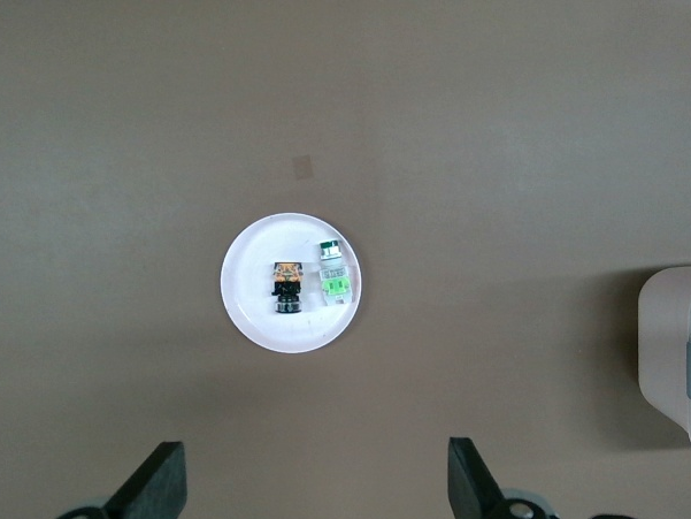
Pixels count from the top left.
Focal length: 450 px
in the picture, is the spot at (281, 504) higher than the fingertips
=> No
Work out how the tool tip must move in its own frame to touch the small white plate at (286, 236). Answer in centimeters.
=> 7.1cm to the left, then 8.4cm up, then 43.6cm forward
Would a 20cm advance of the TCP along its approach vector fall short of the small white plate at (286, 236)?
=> Yes
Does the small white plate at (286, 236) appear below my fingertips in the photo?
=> No
